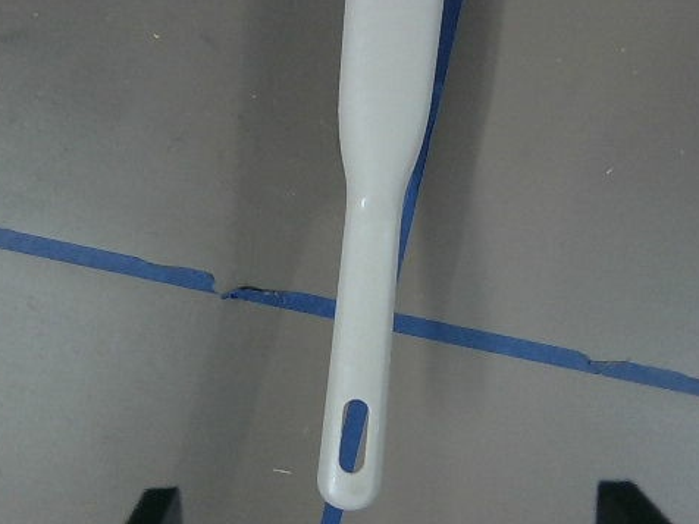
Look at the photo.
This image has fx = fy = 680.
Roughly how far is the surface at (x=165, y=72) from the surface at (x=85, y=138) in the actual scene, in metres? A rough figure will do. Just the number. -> 0.05
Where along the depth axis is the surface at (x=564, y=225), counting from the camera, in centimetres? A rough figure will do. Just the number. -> 31
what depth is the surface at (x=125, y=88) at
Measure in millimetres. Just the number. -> 298
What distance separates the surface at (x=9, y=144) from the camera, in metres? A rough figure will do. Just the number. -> 0.30
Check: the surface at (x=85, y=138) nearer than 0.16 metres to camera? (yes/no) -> No.
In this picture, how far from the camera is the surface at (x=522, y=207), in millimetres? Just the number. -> 309
